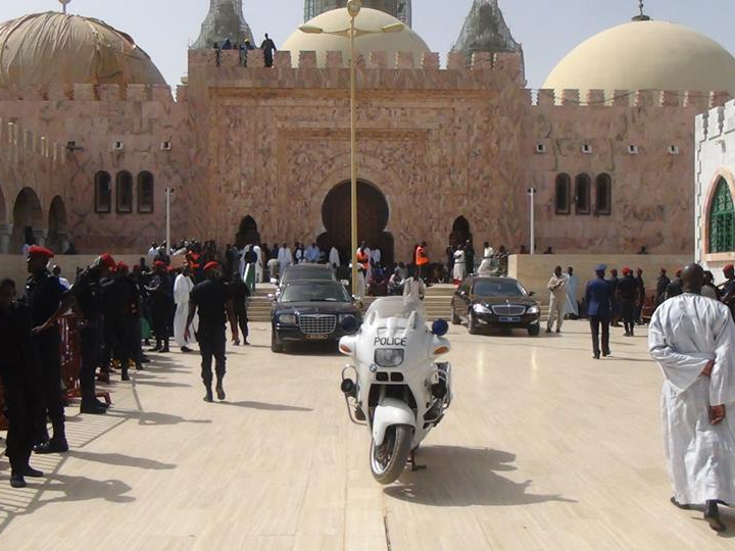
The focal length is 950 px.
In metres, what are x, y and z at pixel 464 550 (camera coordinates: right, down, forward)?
(0.56, 1.59, 5.49)

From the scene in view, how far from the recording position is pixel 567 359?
16190 mm

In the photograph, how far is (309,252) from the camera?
3093cm

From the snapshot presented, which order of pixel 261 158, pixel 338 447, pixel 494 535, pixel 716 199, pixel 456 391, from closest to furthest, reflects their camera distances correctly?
pixel 494 535 → pixel 338 447 → pixel 456 391 → pixel 716 199 → pixel 261 158

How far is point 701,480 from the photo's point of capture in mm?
5877

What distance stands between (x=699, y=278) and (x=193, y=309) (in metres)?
6.97

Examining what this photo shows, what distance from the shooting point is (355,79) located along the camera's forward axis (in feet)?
107

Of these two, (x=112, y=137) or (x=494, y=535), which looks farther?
(x=112, y=137)

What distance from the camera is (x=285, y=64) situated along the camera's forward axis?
32.9 m

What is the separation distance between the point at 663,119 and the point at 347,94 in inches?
444

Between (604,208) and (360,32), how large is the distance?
13.6 metres

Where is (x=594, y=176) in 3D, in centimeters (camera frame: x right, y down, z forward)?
(809, -354, 3373)

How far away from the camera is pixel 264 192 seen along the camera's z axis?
32789 millimetres

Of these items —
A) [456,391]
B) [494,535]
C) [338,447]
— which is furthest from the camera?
[456,391]

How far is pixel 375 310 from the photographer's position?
25.0 ft

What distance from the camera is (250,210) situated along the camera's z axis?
32.7 metres

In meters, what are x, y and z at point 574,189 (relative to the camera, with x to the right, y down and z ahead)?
(7.34, -3.06, 33.65)

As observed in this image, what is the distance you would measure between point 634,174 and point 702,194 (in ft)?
34.2

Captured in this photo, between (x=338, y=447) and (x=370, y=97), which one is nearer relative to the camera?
(x=338, y=447)

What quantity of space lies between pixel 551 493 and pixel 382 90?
27.2 metres

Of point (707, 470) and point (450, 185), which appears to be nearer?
point (707, 470)

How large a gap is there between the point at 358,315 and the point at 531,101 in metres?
18.8

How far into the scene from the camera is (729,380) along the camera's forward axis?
231 inches
